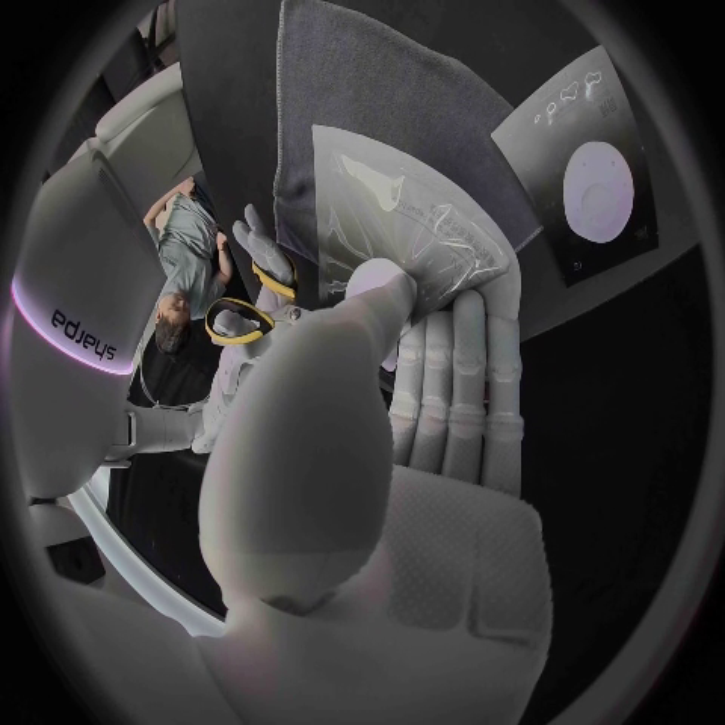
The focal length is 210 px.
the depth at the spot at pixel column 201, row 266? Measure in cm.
Around 82.1 cm.

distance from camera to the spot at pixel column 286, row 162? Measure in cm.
The depth is 19.9 cm.

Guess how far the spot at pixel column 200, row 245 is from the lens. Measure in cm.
Approximately 82.4 cm.

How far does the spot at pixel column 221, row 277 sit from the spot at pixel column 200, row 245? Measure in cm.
Roughly 19.2 cm.

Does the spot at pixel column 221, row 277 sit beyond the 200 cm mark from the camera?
no

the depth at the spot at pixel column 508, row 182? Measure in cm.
The depth is 13.3 cm.

